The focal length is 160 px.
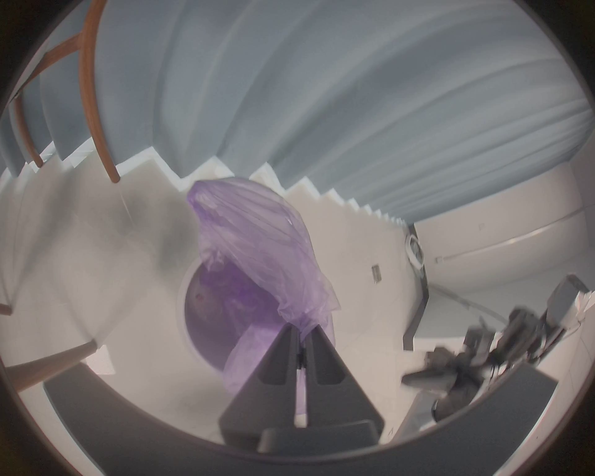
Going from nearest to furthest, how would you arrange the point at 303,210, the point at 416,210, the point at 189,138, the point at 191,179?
the point at 189,138
the point at 191,179
the point at 303,210
the point at 416,210

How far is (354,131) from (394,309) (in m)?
1.190

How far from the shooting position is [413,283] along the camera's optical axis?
1487mm

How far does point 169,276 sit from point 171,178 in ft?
0.907

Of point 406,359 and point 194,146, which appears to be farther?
point 406,359

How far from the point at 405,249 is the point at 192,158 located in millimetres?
1882

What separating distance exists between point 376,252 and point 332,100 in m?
0.935

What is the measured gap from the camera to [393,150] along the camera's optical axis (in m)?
0.453

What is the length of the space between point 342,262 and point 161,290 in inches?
27.50

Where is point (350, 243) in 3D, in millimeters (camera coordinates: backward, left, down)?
(-835, -278, 29)

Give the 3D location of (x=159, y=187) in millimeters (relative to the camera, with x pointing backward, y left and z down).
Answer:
(-347, 384, -141)

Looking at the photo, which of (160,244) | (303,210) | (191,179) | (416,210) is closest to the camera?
(160,244)

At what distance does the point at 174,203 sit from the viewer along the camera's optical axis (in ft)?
1.211

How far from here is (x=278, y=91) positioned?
237mm

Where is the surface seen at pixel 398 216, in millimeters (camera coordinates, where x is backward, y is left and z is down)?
(-1387, -970, -208)

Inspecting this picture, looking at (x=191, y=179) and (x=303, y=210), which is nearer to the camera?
(x=191, y=179)

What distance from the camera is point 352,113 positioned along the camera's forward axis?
322mm

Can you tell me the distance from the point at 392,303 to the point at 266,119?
1.270 meters

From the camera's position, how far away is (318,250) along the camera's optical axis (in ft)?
2.189

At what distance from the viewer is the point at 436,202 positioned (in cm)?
109.2

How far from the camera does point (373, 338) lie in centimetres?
76.4

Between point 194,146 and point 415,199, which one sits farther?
point 415,199

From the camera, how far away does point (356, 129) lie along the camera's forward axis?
34.0 cm
